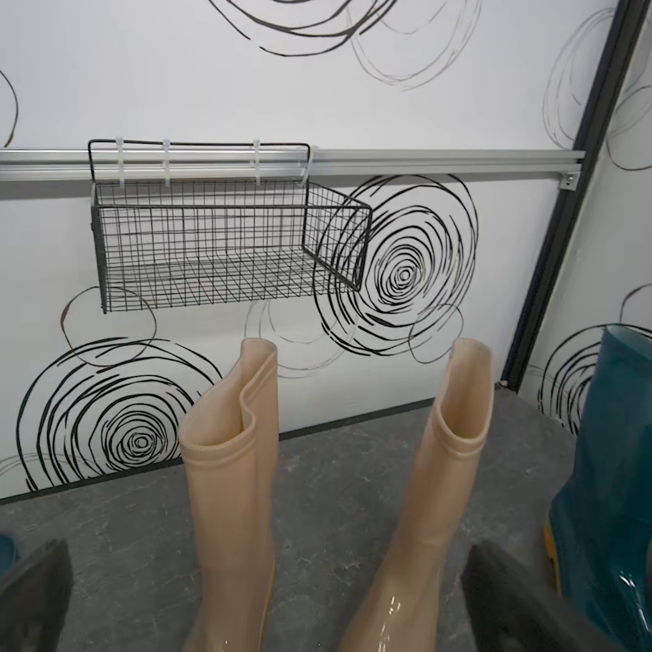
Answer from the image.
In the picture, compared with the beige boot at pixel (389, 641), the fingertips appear higher.
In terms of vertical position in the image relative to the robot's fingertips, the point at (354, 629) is further down.
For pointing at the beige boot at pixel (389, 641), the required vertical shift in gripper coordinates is down.
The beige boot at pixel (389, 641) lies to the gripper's right.
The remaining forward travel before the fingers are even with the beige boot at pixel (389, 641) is 14.9 centimeters.
